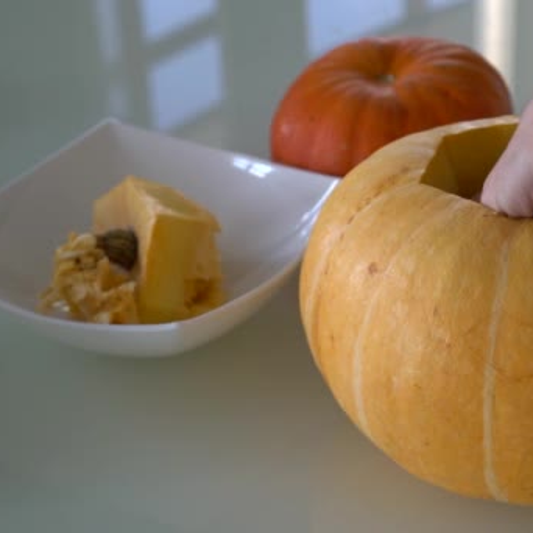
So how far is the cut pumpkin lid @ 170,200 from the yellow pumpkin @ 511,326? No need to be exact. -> Straight line: 32 cm.
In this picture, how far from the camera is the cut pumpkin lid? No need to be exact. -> The cut pumpkin lid sits about 117 cm away.
